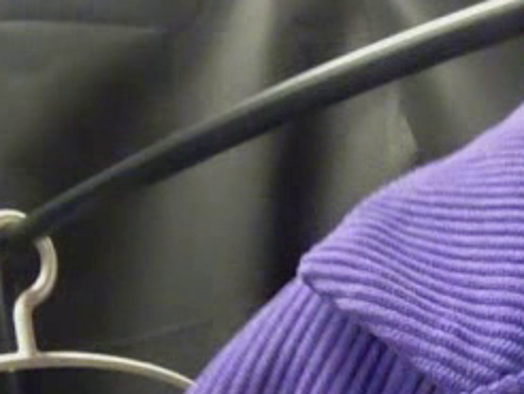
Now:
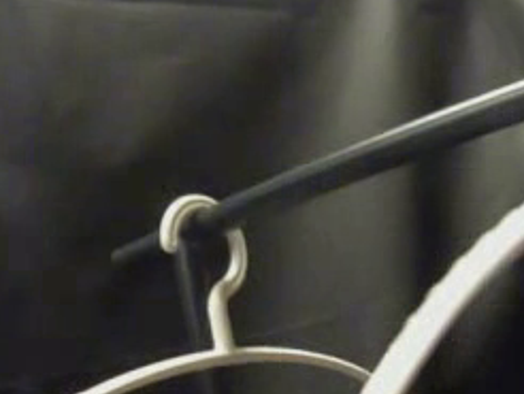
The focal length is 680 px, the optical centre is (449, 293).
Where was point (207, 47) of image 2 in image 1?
[74, 63]
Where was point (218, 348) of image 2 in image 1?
[21, 351]
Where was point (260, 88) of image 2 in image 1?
[122, 102]
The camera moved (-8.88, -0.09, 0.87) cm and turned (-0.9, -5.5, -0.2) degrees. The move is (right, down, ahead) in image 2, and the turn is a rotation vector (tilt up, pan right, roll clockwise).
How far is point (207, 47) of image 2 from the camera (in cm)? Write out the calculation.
In image 1: (74, 63)
Lens distortion: too large to triangulate
Depth ~ 63.3 cm
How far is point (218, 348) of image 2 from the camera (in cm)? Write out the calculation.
In image 1: (21, 351)
Lens distortion: too large to triangulate
Depth ~ 33.5 cm
